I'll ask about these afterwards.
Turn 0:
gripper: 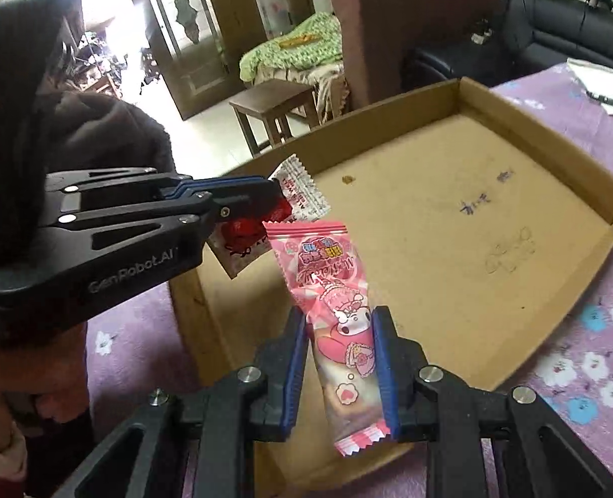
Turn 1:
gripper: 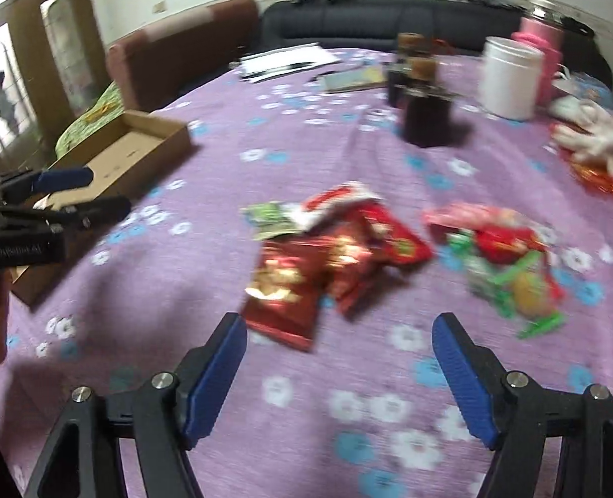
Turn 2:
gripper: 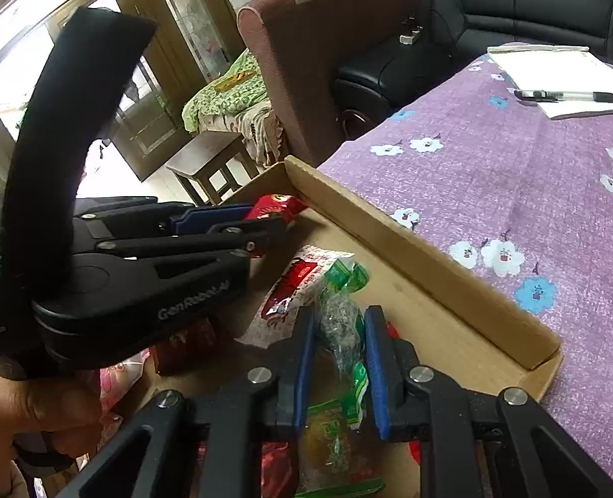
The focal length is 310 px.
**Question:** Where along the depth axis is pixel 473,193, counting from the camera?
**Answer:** 18.3 cm

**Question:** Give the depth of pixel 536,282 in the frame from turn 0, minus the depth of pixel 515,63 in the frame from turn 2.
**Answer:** -11.6 cm

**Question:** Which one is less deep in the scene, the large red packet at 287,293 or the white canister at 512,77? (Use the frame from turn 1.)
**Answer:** the large red packet

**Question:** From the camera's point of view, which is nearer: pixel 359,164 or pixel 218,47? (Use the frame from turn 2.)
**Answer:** pixel 359,164

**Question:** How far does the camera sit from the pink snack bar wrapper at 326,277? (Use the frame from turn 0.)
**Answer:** 12.3 cm

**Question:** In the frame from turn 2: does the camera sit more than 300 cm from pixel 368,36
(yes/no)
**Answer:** no

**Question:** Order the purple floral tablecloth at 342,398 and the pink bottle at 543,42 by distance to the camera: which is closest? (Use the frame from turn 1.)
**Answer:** the purple floral tablecloth

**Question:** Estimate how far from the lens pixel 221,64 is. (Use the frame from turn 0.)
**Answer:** 249.8 cm

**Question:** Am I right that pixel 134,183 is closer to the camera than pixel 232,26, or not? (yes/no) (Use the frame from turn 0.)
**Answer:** yes

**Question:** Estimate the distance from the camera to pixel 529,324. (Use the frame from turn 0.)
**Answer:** 13.8 cm

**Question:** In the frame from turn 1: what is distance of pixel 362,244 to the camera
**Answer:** 19.3 cm

